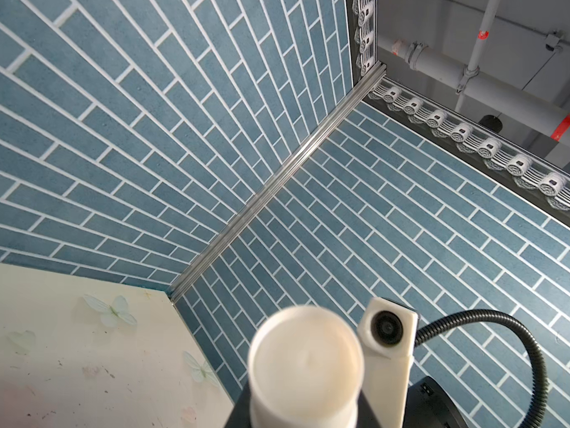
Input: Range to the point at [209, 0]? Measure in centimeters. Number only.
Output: 47.7
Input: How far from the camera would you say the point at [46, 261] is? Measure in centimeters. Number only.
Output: 55.7
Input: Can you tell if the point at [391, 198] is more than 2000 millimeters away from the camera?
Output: No.
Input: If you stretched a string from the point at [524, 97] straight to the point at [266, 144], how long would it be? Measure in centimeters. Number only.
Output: 203.8
